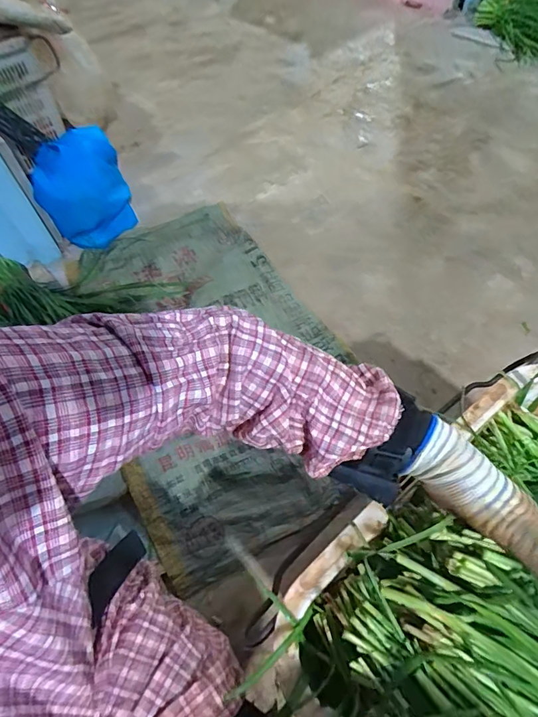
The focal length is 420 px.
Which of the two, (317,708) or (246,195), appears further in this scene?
(246,195)

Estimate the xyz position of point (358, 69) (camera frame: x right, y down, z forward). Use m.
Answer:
(0.344, -1.113, 1.633)

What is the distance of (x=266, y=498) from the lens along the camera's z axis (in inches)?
32.17

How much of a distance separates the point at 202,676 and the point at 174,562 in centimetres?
39.9

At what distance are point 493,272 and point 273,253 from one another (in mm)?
561

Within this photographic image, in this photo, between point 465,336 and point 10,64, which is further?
point 10,64

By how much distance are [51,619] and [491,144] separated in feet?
5.287

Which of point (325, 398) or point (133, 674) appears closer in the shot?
point (325, 398)

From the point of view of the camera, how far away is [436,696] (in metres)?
0.320

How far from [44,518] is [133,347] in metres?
0.106

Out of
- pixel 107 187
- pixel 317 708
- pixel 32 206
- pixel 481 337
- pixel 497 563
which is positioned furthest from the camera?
pixel 107 187

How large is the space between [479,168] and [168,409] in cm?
138.0

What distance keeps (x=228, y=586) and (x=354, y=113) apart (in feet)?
5.079

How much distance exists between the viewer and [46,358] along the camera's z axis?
0.220 meters

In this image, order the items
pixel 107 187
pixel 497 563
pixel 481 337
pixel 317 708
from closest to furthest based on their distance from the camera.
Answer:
1. pixel 497 563
2. pixel 317 708
3. pixel 481 337
4. pixel 107 187

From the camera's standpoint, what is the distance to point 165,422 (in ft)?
0.951

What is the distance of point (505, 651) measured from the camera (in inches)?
13.03

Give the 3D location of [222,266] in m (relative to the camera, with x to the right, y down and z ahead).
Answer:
(-0.131, -0.257, 1.186)

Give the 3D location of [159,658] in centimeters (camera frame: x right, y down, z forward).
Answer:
(-9.9, 27.3, 38.5)

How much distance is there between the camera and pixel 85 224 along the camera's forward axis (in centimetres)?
118.5

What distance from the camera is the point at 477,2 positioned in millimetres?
1795

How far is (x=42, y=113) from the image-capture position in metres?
1.385

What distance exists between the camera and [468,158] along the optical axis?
4.302 feet
